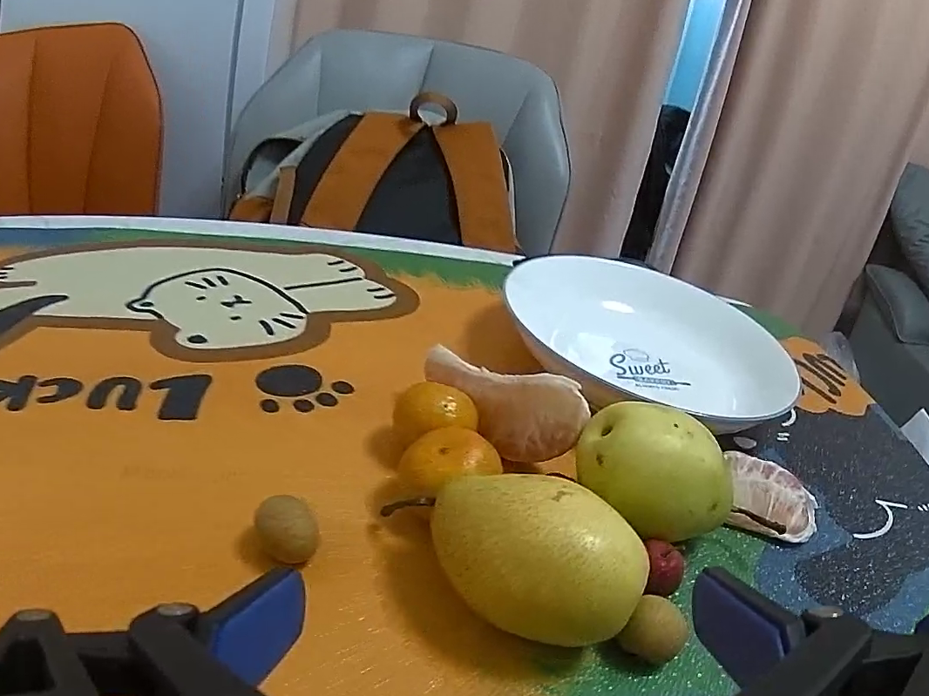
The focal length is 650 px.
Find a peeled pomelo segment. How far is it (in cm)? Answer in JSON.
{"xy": [532, 418], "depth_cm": 30.1}
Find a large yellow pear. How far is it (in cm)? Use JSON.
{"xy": [532, 552], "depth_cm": 21.6}
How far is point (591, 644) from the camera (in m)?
0.23
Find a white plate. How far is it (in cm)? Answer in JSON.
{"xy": [620, 327], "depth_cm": 46.8}
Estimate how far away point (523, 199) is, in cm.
82.3
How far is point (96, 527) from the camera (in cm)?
23.2
